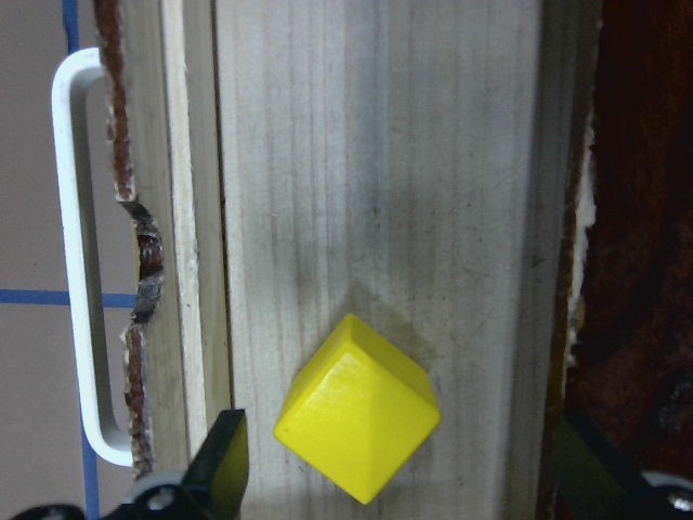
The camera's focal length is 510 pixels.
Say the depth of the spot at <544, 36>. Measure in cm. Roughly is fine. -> 22 centimeters
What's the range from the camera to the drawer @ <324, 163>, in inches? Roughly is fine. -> 9 inches
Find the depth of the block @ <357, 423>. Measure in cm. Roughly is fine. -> 19 centimeters
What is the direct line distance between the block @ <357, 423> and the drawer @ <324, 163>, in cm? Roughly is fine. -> 11 centimeters
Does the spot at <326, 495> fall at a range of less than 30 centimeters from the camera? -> yes
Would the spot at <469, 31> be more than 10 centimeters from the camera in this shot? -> yes
